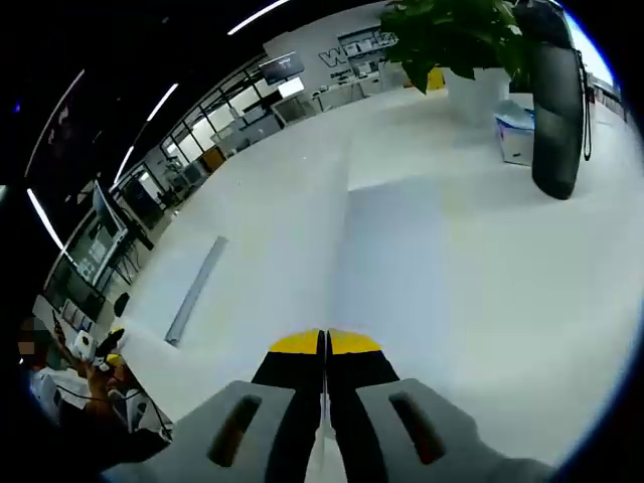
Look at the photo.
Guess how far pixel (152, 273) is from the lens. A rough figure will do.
Close to 50 cm.
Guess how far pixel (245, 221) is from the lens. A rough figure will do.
Close to 40 cm.
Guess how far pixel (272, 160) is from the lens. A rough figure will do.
Close to 65 cm.
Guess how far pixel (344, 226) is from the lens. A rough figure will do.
Close to 26 cm.
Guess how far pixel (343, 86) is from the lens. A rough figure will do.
Close to 212 cm.
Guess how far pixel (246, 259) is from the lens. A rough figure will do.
Close to 30 cm.
